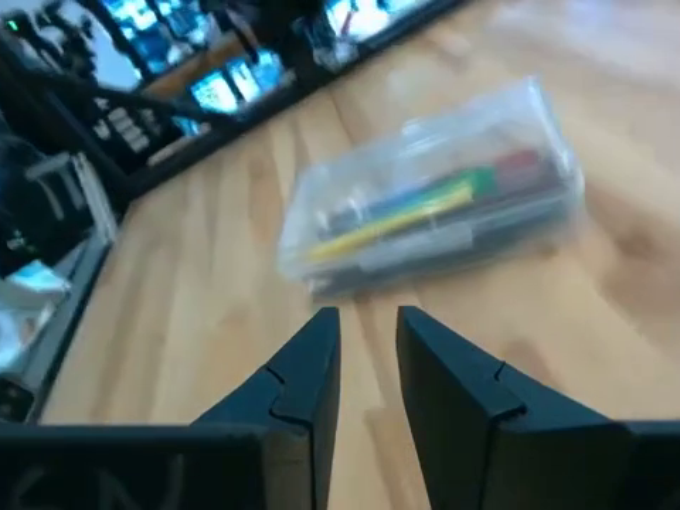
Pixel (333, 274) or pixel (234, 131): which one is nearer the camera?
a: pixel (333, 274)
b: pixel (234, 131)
a
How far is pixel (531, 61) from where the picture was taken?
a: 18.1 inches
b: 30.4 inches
a
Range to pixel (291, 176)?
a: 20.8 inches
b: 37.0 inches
a
